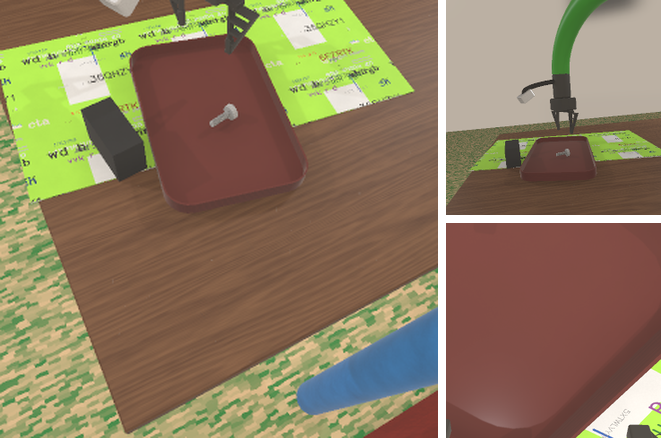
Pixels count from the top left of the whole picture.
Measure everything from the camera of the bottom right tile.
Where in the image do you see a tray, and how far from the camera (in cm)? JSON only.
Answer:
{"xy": [475, 292], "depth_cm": 17.1}

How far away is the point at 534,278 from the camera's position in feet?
0.55

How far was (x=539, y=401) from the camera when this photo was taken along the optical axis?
201 millimetres

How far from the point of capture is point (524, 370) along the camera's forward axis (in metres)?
0.19

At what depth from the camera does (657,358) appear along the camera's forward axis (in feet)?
0.55

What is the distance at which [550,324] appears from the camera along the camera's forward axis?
0.18 meters

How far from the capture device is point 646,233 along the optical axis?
0.510 feet

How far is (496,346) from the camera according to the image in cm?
18.5
